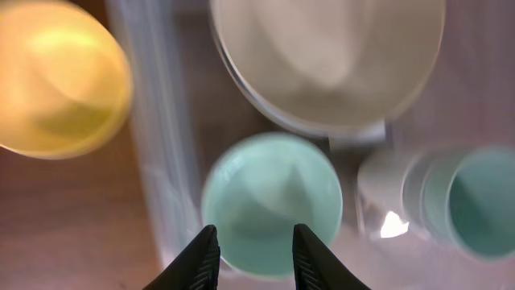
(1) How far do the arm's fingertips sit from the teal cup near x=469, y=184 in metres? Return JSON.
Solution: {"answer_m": 0.178}
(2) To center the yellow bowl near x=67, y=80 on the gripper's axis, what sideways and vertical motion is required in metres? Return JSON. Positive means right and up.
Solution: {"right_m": -0.171, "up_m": 0.022}
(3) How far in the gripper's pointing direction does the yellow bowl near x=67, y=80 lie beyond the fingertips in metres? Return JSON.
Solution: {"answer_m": 0.163}
